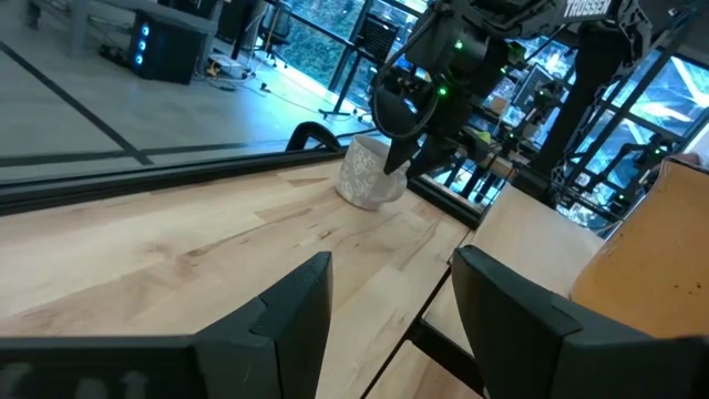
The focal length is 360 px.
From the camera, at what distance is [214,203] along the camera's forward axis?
0.401m

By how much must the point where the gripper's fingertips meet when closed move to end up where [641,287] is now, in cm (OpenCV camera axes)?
(13.5, 2.4, 7.1)

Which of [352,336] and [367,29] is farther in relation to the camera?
[367,29]

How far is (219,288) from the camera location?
30.1cm

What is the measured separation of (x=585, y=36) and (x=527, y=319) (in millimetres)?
606

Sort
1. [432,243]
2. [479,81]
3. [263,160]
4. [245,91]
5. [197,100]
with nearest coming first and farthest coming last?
[479,81]
[263,160]
[432,243]
[197,100]
[245,91]

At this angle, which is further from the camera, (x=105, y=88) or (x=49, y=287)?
(x=105, y=88)

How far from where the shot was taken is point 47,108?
1753 millimetres

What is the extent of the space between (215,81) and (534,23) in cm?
350.1

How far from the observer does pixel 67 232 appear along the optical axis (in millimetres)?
278

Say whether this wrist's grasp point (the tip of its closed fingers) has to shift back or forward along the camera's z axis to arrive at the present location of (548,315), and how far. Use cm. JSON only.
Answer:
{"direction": "back", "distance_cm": 4.5}

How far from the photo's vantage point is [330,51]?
13.604ft

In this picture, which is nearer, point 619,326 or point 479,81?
point 619,326

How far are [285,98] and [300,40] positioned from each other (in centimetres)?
90.0

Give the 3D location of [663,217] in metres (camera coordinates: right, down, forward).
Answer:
(0.156, 0.007, 0.181)

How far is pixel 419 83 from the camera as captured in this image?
452mm

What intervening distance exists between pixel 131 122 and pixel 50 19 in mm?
1294

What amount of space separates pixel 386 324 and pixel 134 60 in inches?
117.21

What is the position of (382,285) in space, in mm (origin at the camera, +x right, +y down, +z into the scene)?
(28, 95, 414)

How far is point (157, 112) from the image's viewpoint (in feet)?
7.440

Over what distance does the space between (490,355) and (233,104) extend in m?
3.257

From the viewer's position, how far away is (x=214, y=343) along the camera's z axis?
0.128ft

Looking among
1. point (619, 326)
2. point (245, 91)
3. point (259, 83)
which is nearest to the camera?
point (619, 326)

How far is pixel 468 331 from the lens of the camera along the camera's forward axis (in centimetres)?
9.4

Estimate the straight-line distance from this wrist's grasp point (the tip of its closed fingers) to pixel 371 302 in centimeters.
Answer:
28.1

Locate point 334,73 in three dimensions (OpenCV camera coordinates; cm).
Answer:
(-28.3, -152.0, 420.7)

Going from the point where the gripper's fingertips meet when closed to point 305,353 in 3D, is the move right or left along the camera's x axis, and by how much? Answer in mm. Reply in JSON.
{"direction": "left", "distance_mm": 21}
